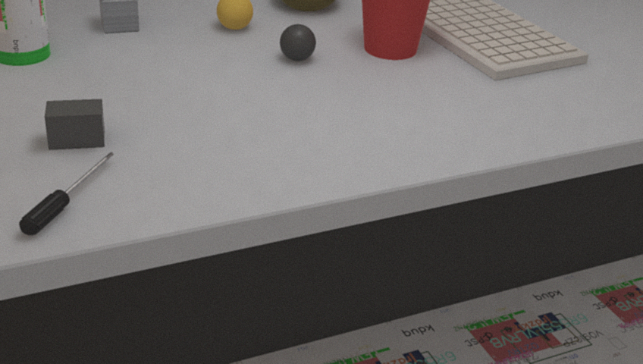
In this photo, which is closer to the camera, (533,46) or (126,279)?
(533,46)

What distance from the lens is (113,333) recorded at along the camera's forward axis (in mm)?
1596

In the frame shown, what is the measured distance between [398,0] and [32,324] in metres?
0.936

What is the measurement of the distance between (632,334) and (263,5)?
1.235 meters

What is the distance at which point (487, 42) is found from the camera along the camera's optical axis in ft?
3.245

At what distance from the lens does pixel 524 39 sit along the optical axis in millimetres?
1001

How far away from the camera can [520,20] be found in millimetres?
1055

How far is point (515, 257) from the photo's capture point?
196.6 cm

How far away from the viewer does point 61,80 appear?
88.4 cm

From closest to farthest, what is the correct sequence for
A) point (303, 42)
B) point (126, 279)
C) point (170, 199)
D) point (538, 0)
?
point (170, 199) → point (303, 42) → point (538, 0) → point (126, 279)

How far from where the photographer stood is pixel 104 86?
87.6cm

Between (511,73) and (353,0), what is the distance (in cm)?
27.5

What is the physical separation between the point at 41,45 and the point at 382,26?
0.362m

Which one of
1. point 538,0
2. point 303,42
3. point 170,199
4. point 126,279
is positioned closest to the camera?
point 170,199

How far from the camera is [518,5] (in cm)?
114.9

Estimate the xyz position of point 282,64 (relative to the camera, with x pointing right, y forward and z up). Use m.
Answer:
(-0.042, 0.946, 0.127)

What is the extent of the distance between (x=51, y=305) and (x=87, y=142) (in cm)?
82.6

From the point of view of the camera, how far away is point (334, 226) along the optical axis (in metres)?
0.733

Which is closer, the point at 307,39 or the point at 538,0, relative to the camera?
the point at 307,39

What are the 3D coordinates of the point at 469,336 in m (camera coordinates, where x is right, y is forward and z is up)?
(0.318, 1.870, -0.331)

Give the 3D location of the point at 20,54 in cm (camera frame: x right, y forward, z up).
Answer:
(-31.1, 90.1, 13.2)

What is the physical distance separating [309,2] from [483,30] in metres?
0.212
